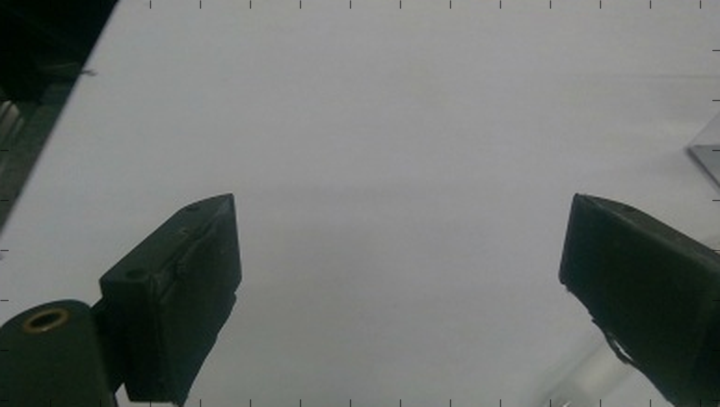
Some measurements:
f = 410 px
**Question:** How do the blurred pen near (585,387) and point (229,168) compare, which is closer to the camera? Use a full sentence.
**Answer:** The blurred pen near (585,387) and point (229,168) differ in depth, and the closer of them is the blurred pen near (585,387).

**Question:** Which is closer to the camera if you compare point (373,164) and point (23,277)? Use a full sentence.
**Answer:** Of the two, point (373,164) and point (23,277), the one nearest the camera is point (23,277).

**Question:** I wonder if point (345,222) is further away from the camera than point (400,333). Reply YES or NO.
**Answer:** YES

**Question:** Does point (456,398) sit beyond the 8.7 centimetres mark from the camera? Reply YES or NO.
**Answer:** YES

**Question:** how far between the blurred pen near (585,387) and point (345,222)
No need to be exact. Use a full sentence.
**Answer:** The real-world distance between the blurred pen near (585,387) and point (345,222) is approximately 11 centimetres.

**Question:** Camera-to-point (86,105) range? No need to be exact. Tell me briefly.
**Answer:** The distance from the camera to point (86,105) is 22 centimetres.

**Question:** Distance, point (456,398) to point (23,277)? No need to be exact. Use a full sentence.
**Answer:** Measured in 3D, the distance from point (456,398) to point (23,277) is 17 centimetres.

